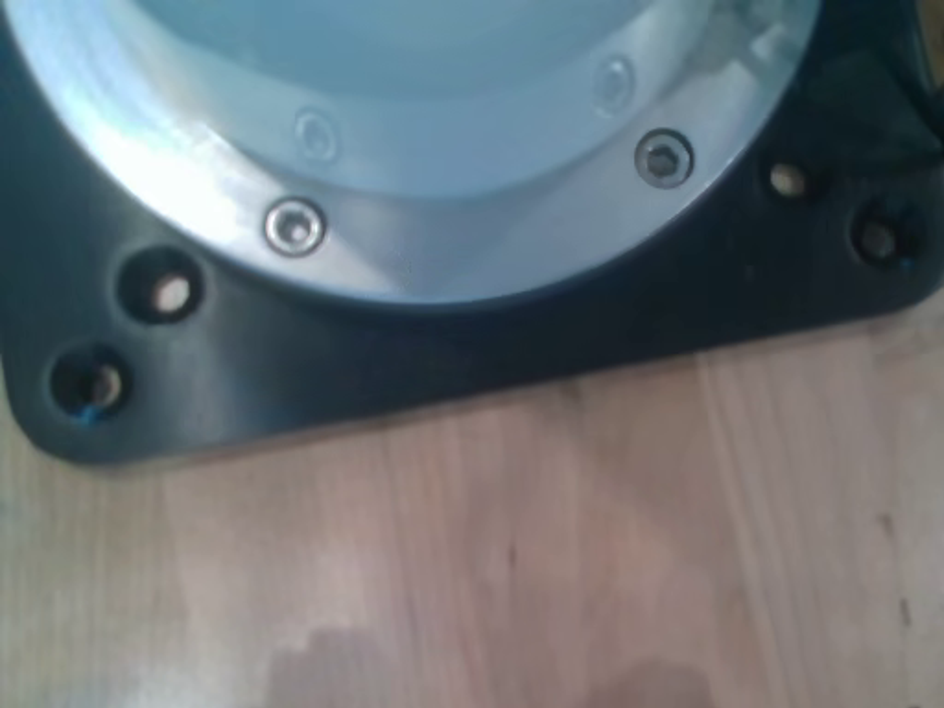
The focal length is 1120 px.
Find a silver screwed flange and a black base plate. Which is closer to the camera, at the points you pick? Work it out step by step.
Silver screwed flange: at (426, 166), depth: about 12.1 cm
Black base plate: at (463, 369), depth: about 17.3 cm
Comparison: 12.1 < 17.3
Closer to the camera: silver screwed flange
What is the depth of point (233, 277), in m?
0.159
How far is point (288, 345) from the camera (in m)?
0.170
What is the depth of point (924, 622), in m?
0.180
